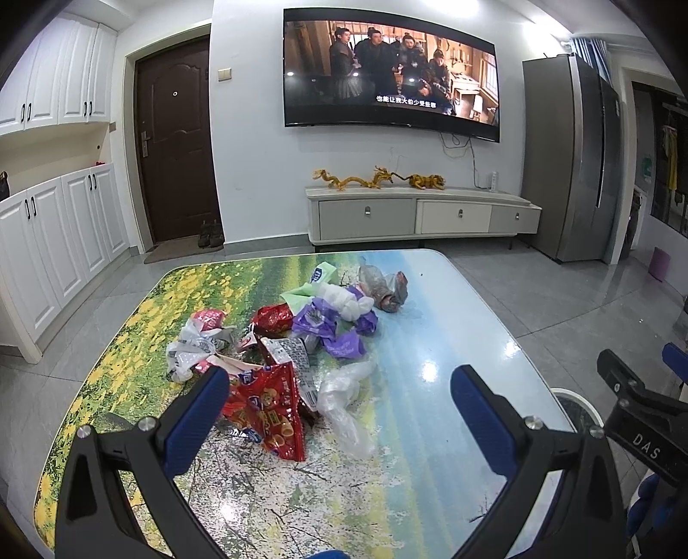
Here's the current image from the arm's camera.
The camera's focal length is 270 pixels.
Could you work out the distance between point 201,111 and point 311,72?
A: 2.14 m
B: 1.17 m
Answer: B
how far apart point 253,199 and point 160,206
A: 1.23 m
B: 1.88 m
C: 2.89 m
D: 0.80 m
Answer: A
dist point 252,358 to point 121,312?
A: 0.84 m
B: 1.48 m
Answer: B
